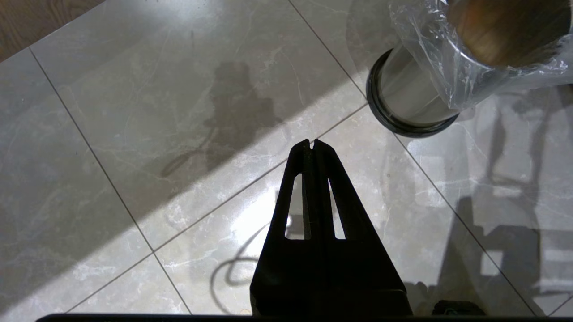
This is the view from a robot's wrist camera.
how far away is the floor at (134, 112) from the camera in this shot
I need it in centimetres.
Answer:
About 69.1 cm.
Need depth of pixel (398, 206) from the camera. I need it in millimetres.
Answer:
About 665 mm.
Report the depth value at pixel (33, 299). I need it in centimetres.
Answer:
About 63.3 cm.
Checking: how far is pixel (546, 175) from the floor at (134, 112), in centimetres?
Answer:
About 98.0 cm.
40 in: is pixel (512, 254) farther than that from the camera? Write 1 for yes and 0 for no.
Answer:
0
